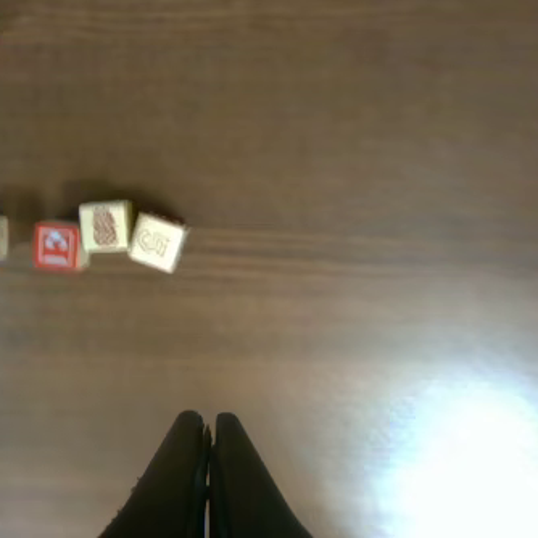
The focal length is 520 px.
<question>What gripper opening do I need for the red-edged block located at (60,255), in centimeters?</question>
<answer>3.2 cm.</answer>
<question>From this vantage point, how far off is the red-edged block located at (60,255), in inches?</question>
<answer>13.7 in.</answer>
